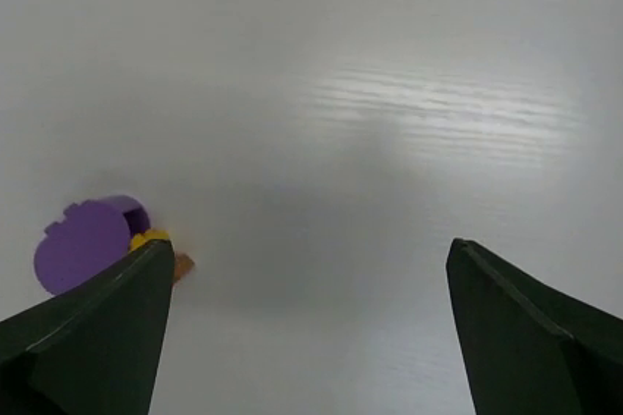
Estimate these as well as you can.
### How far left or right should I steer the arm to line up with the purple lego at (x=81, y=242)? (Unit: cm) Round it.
Left by 13 cm

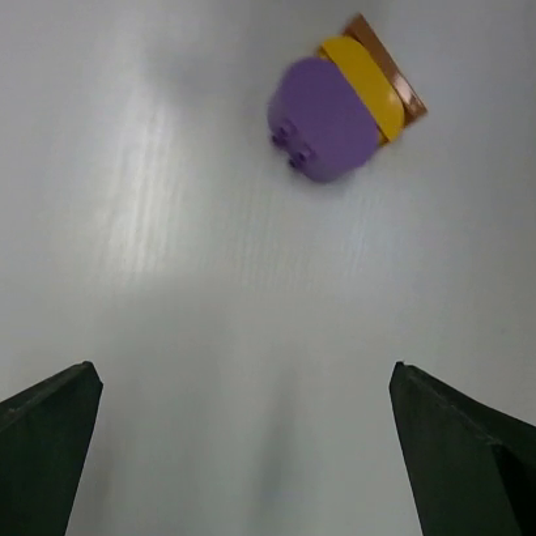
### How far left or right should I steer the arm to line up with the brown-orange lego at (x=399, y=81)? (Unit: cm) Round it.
Right by 8 cm

